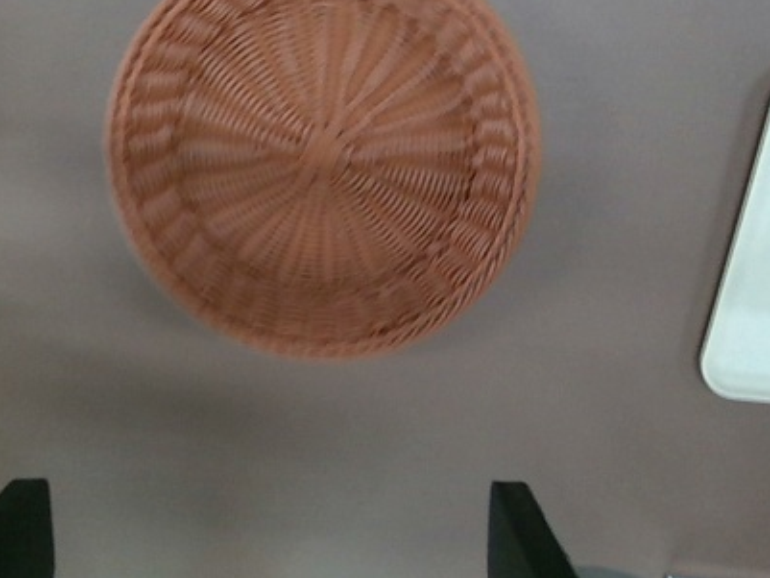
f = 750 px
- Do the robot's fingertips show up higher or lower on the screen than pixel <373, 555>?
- Higher.
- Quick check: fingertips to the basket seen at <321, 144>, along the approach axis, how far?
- 0.400 m.
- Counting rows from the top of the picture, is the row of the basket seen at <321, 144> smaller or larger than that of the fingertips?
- Smaller.
